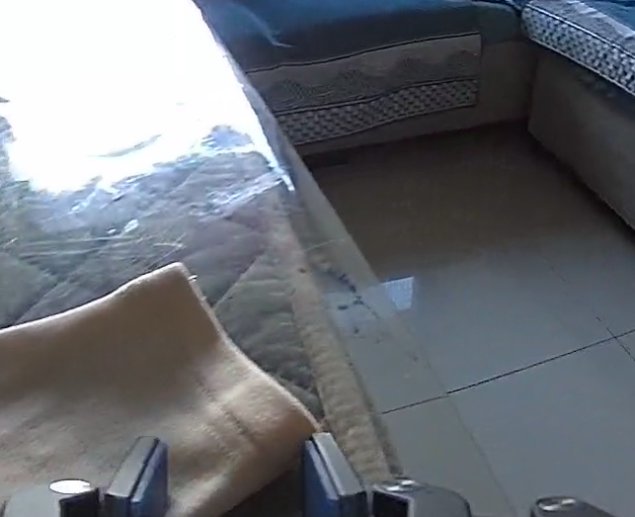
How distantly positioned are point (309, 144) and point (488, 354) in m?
0.59

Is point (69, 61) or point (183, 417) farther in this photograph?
point (69, 61)

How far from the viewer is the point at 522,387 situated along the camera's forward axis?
1.09 m

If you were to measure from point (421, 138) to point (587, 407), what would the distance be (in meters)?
0.81

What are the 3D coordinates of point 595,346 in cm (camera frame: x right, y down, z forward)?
(46.7, 14.2, 115.6)

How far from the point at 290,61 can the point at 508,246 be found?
54.3 cm

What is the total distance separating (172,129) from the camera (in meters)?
0.31

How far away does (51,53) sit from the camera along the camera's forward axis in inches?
15.44

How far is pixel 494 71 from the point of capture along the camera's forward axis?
1.53m

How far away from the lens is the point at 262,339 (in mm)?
209

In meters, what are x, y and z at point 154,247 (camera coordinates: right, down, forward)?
(-0.055, -0.004, 0.244)

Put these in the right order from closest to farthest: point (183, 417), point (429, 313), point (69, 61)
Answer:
point (183, 417) < point (69, 61) < point (429, 313)

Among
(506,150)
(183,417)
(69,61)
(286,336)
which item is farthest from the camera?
(506,150)

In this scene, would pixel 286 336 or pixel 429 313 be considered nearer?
pixel 286 336

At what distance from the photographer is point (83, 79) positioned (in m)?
0.36

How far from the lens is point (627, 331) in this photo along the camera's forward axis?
3.885ft

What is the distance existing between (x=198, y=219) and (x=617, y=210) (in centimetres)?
132.0

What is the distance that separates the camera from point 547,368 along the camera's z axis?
3.667 feet

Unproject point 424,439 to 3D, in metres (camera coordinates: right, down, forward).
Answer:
(0.028, 0.046, 0.182)

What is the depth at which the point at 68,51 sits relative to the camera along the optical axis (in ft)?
1.30

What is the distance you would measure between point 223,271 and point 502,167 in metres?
1.44

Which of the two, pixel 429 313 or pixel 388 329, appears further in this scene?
pixel 429 313

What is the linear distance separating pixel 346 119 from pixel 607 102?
53.2 centimetres
